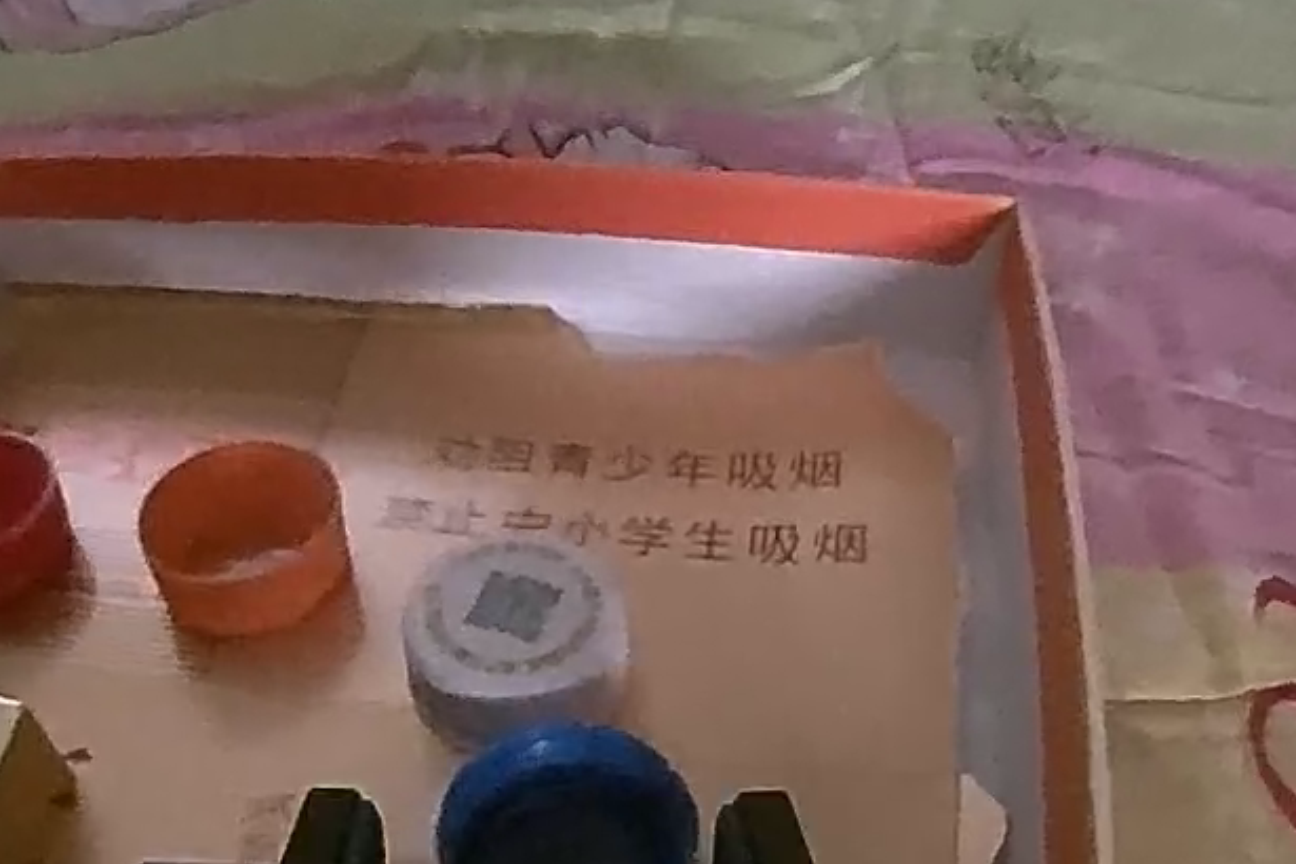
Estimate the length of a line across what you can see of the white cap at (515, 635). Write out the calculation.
True size ~ 2.8 cm
Edges: (405, 659), (623, 613)
Size in the image = sqrt((623 - 405)**2 + (659 - 613)**2) = 223 px
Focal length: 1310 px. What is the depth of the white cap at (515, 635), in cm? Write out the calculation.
Distance from the camera = focal length * true size / size in the image = 1310 * 2.8 / 223 = 16.4 cm
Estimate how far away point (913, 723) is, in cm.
16.4
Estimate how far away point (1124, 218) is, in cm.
25.1
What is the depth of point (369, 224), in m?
0.22
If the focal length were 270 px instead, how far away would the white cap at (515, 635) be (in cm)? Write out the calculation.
Distance from the camera = focal length * true size / size in the image = 270 * 2.8 / 223 = 3.4 cm
